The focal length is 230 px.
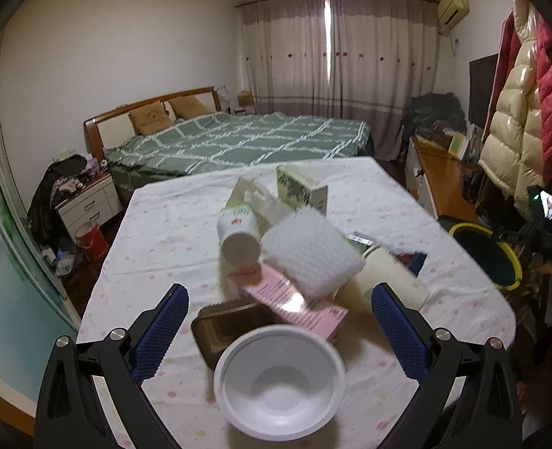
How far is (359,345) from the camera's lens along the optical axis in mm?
193

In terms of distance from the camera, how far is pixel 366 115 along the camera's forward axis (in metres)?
2.559

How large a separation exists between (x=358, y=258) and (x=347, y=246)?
17mm

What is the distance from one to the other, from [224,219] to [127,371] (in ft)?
0.727

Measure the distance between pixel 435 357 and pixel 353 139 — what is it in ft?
5.046

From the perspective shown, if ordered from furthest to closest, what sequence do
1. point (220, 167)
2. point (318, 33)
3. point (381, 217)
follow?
point (318, 33) → point (220, 167) → point (381, 217)

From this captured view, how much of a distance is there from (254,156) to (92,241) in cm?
133.9

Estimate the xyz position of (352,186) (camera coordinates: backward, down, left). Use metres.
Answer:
(-0.475, -0.085, -0.170)

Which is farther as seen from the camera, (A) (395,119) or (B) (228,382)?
(A) (395,119)

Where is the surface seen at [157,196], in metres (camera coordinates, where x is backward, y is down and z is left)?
(-0.462, -0.065, 0.272)

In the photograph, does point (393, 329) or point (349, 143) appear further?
point (349, 143)

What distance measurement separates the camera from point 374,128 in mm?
2591

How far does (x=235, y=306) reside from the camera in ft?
0.576

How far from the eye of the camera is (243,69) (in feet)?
9.668

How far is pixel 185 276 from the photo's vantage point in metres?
0.282

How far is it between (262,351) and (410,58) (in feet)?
10.730

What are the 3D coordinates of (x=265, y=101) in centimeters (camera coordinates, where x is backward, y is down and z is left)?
(-306.2, -187.0, 15.4)

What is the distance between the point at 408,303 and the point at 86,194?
2.000 meters

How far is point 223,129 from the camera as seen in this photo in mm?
1956

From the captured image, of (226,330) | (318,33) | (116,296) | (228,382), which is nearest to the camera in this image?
(228,382)

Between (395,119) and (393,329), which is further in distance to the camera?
(395,119)

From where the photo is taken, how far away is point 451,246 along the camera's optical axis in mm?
295

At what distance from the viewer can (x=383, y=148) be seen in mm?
2657
